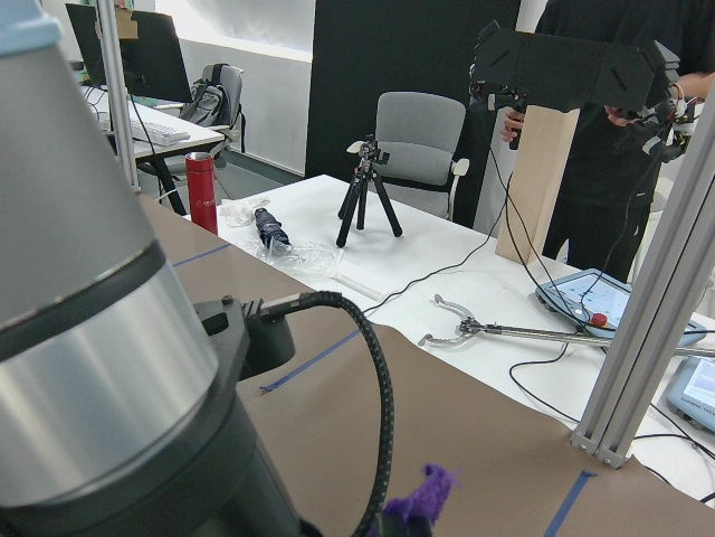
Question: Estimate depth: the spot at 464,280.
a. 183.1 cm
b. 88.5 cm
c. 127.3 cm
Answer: c.

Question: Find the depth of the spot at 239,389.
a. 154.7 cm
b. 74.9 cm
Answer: b.

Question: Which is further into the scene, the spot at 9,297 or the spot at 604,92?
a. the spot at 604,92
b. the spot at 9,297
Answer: a.

